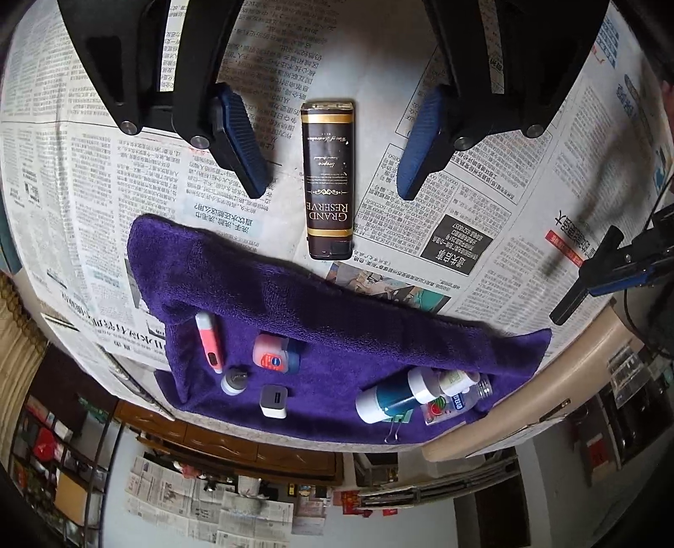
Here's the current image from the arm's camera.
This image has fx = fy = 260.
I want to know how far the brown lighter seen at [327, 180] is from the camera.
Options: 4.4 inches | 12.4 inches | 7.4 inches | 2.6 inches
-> 4.4 inches
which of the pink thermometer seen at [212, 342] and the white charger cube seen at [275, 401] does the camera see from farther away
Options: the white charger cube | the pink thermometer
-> the white charger cube
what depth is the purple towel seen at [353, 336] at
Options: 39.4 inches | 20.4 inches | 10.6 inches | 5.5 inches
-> 5.5 inches
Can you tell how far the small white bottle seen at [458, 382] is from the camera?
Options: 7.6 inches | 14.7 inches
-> 7.6 inches
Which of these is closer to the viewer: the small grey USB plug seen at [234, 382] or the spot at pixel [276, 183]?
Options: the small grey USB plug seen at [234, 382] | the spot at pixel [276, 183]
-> the spot at pixel [276, 183]
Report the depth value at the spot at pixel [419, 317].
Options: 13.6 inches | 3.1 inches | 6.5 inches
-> 6.5 inches
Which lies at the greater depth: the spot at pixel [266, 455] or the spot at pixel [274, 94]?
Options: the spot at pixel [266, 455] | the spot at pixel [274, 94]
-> the spot at pixel [266, 455]
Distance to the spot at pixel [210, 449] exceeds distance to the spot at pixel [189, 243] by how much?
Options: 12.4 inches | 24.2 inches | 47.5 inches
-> 47.5 inches
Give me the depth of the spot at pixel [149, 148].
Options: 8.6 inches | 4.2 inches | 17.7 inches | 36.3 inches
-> 4.2 inches
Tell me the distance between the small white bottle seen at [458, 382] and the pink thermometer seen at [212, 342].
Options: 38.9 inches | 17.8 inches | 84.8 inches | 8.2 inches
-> 8.2 inches
